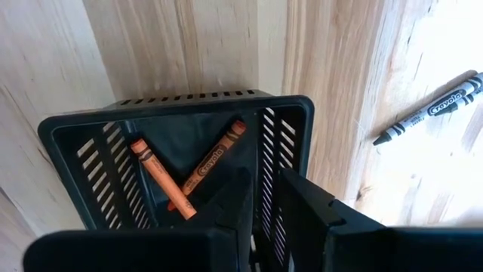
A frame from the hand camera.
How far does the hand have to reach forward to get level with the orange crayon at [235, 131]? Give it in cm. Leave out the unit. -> 5.6
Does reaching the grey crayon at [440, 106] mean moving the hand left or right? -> right
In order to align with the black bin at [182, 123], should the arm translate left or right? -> left
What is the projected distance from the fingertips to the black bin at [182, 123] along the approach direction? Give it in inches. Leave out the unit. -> 2.2
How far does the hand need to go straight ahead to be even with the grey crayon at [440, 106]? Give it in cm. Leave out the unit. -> 8.3
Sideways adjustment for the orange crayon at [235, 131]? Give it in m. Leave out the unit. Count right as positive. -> -0.017
